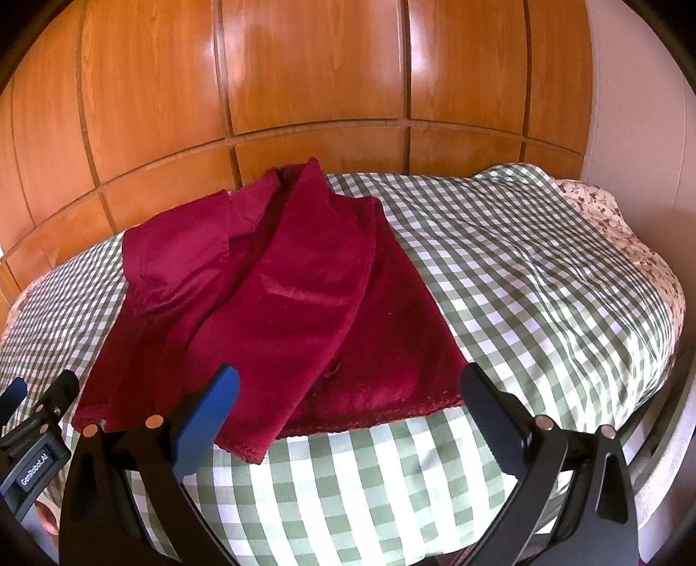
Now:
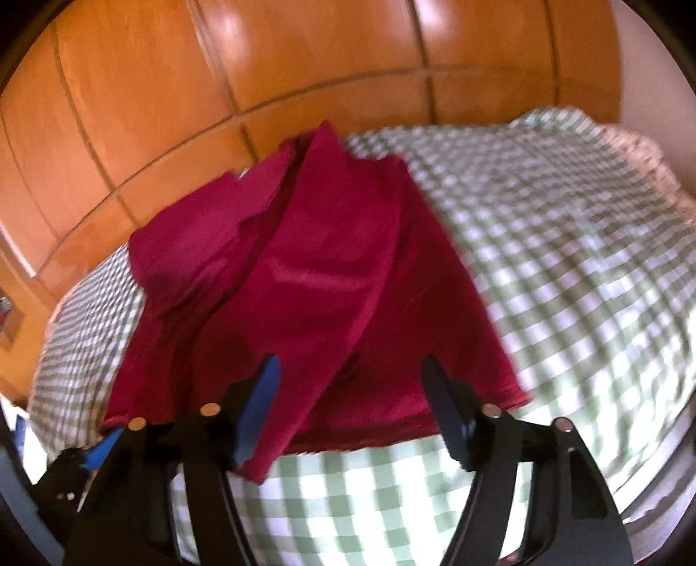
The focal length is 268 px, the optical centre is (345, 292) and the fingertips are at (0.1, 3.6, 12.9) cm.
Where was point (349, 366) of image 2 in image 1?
[333, 366]
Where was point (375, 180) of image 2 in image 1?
[354, 216]
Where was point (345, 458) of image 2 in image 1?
[329, 443]
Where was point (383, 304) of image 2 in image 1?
[359, 319]
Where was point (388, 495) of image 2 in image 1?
[369, 475]
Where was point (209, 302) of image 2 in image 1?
[199, 306]
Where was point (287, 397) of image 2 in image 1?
[281, 387]
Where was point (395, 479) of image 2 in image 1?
[373, 460]
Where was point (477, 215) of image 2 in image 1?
[441, 254]
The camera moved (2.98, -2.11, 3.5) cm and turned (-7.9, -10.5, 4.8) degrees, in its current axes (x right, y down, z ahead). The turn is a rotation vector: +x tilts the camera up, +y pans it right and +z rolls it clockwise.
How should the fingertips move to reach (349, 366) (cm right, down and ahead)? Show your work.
Same point in image 1: (333, 366)
Lens distortion: small
Without the rotation = (333, 366) rotated by (7.9, 10.5, -4.8) degrees = (387, 327)
Parallax in y = 327 − 366 = -39 px
Pixels from centre = 327 − 292 = 35 px
Depth = (focal length × move down − pixels from centre × move ahead) / parallax = (268 × (-2.11) − 35 × 3.5) / (-39) = (-565.48 − 122.5) / (-39) = -687.98 / (-39) = 17.6 cm
Right of the camera = (x − centre x) × depth / focal length = (349 − 345) × 17.6 / 268 = 0.3 cm
Down from the camera = (y − centre y) × depth / focal length = (366 − 292) × 17.6 / 268 = 4.9 cm
From the fingertips = (right, down, depth) − fingertips = (0.3, 4.9, 17.6) − (0.1, 3.6, 12.9) = (0.2, 1.3, 4.7) cm
Between the fingers? no
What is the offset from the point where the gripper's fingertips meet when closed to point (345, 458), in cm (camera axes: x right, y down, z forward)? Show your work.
Same point in image 1: (329, 443)
Lens distortion: noticeable, but triangulation still works here
Without the rotation = (329, 443) rotated by (7.9, 10.5, -4.8) degrees = (388, 397)
Parallax in y = 397 − 458 = -61 px
Pixels from centre = 397 − 292 = 105 px
Depth = (focal length × move down − pixels from centre × move ahead) / parallax = (268 × (-2.11) − 105 × 3.5) / (-61) = (-565.48 − 367.5) / (-61) = -932.98 / (-61) = 15.3 cm
Right of the camera ≈ 0.0 cm
Down from the camera ≈ 11.0 cm
From the fingertips = (right, down, depth) − fingertips = (0.0, 11.0, 15.3) − (0.1, 3.6, 12.9) = (-0.1, 7.4, 2.4) cm
Between the fingers? no
